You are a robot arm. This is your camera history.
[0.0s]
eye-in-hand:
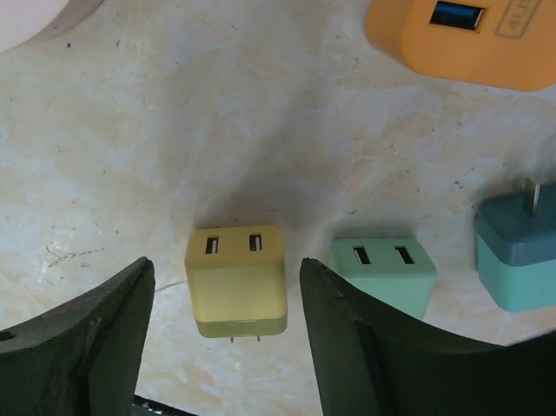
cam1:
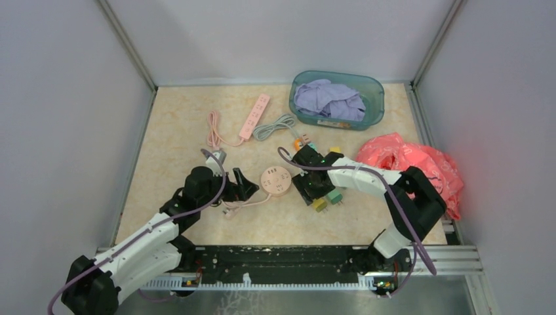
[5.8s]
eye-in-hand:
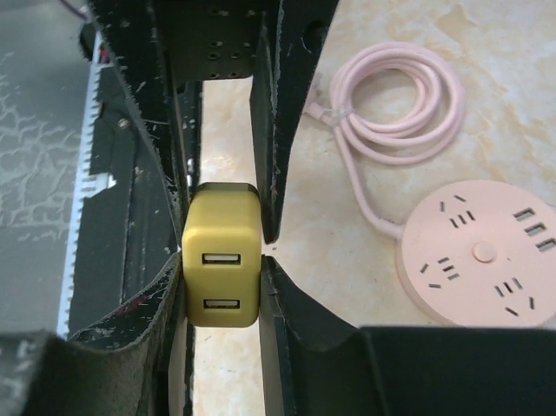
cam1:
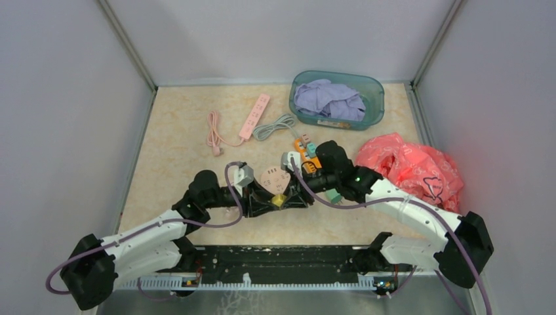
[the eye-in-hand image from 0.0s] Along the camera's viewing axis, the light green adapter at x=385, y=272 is 15.0 cm out.
